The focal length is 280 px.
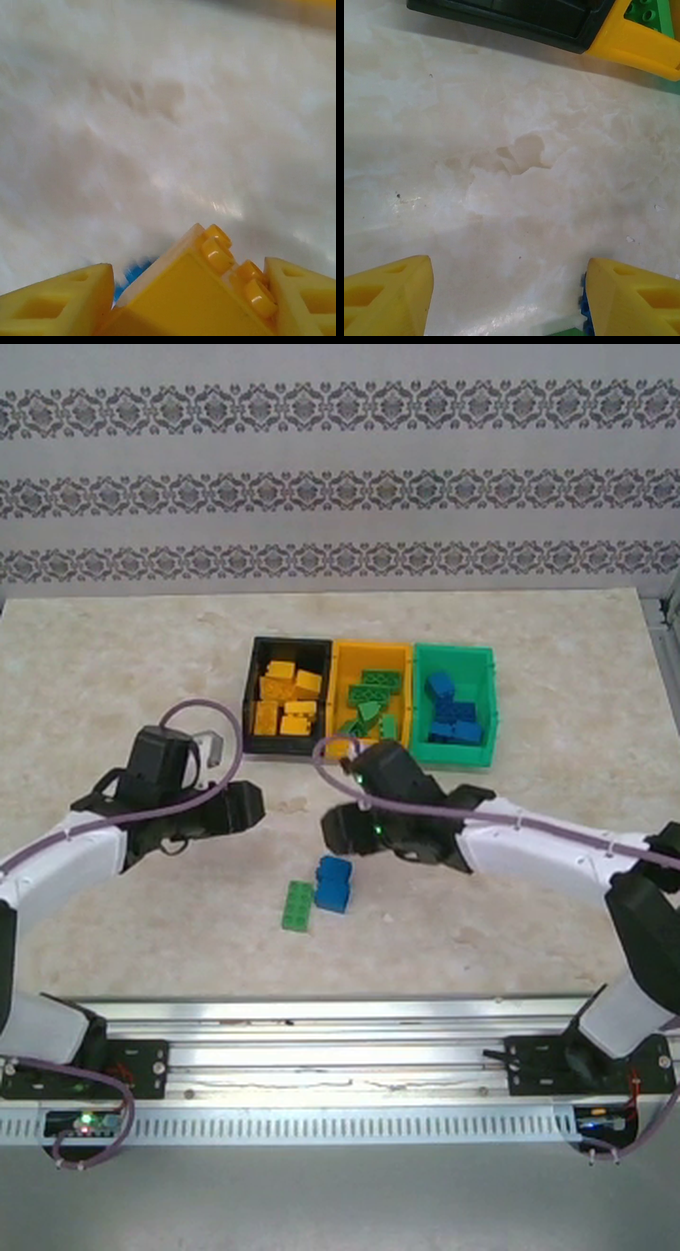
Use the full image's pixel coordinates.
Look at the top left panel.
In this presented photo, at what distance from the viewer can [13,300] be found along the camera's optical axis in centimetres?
6.7

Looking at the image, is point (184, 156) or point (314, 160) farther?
point (184, 156)

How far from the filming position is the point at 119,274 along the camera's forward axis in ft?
0.588

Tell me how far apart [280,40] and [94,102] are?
0.131 m

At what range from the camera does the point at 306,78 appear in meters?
0.160

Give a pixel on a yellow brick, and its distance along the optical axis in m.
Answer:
(184, 310), 0.070 m

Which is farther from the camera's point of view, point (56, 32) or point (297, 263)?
point (56, 32)

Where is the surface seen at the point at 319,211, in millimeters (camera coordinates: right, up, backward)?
(82, -23, -148)

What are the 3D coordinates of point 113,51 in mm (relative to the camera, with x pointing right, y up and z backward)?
(-40, 85, -206)

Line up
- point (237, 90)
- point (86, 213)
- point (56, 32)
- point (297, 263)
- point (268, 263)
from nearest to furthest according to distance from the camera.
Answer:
point (268, 263), point (297, 263), point (237, 90), point (86, 213), point (56, 32)

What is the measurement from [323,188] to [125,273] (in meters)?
0.128

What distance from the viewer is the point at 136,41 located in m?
0.201

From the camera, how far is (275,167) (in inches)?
6.26

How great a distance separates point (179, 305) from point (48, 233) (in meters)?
0.158

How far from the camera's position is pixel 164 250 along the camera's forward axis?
0.173m

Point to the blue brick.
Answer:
(135, 271)

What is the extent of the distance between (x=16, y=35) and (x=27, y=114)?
7.4 centimetres

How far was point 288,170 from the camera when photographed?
6.16 inches

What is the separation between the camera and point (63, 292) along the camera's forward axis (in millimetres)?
71
